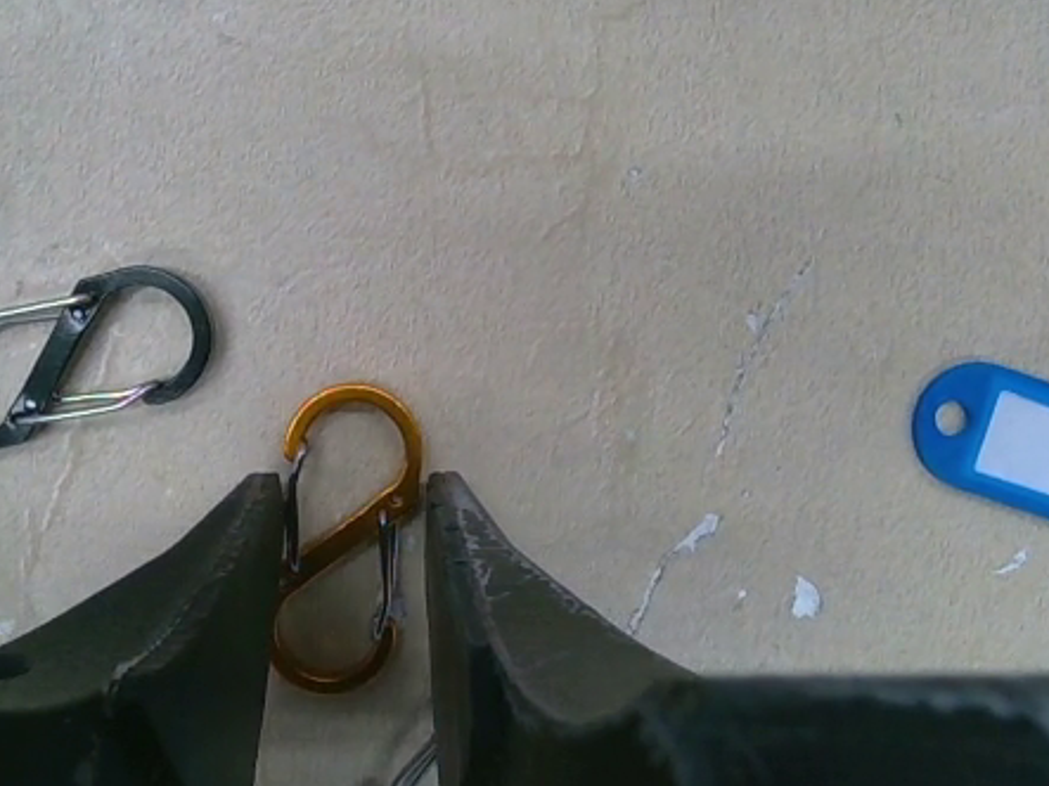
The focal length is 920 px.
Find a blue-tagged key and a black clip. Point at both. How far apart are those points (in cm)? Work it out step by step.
Blue-tagged key: pixel (1005, 436), depth ~ 15.4 cm
Black clip: pixel (39, 403), depth ~ 14.7 cm
Gap across the image ~ 16.0 cm
Depth gap = 15.4 - 14.7 = 0.7 cm
Straight-line distance = sqrt(gap across the image**2 + depth gap**2) = sqrt(16.0**2 + 0.7**2) = 16.0 cm
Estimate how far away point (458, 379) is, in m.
0.154
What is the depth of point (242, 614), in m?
0.103
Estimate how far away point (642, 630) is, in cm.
15.6
